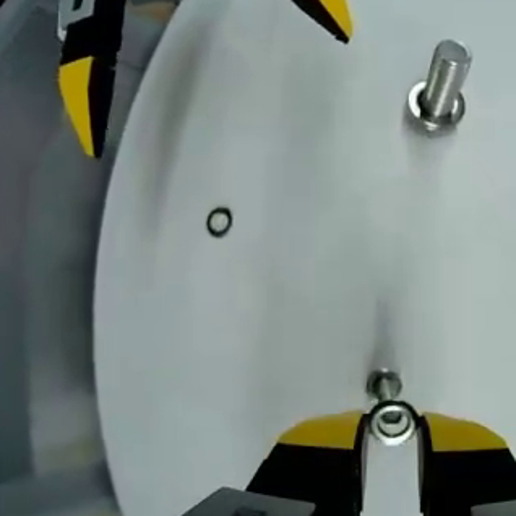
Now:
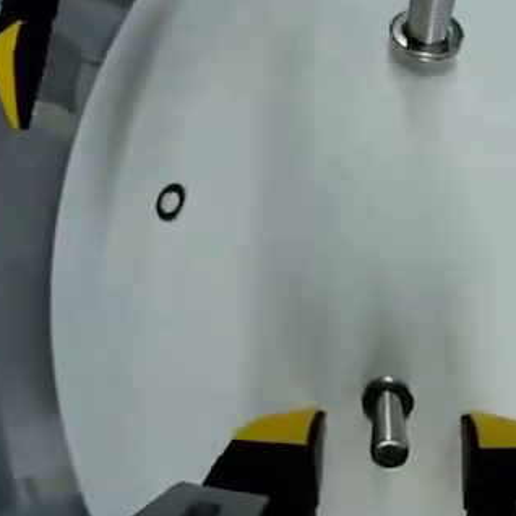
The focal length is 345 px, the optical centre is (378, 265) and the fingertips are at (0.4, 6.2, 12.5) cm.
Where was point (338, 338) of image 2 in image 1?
[349, 349]
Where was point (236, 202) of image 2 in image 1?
[275, 229]
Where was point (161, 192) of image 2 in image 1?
[210, 212]
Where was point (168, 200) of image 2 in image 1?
[217, 221]
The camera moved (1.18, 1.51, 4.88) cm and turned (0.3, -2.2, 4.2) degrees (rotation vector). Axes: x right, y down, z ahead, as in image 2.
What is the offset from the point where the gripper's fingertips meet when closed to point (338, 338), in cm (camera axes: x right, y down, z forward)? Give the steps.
In image 1: (349, 349)
Lens distortion: small
Without the rotation = (349, 349) rotated by (-0.3, 2.2, -4.2) degrees = (369, 352)
Disparity in x = 369 - 338 = 31 px
Pixels from centre = 369 - 378 = -9 px
Depth = (focal length * move right - pixels from centre * move ahead) / disparity = (345 * 1.18 - (-9) * 4.88) / 31 = (407.1 - (-43.92)) / 31 = 451.02 / 31 = 14.5 cm
Right of the camera = (x - centre x) * depth / focal length = (338 - 378) * 14.5 / 345 = -1.7 cm
Down from the camera = (y - centre y) * depth / focal length = (338 - 265) * 14.5 / 345 = 3.1 cm
Offset = (right, down, depth) - fingertips = (-1.7, 3.1, 14.5) - (0.4, 6.2, 12.5) = (-2.1, -3.1, 2.0) cm
Between the fingers? no
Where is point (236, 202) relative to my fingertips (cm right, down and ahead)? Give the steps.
In image 1: (275, 229)
Lens distortion: too large to triangulate
Depth: about 14.8 cm
Right of the camera: about -6.6 cm
Down from the camera: about -2.9 cm
Offset = (right, down, depth) - fingertips = (-6.6, -2.9, 14.8) - (0.4, 6.2, 12.5) = (-7.0, -9.1, 2.3) cm
Between the fingers? no
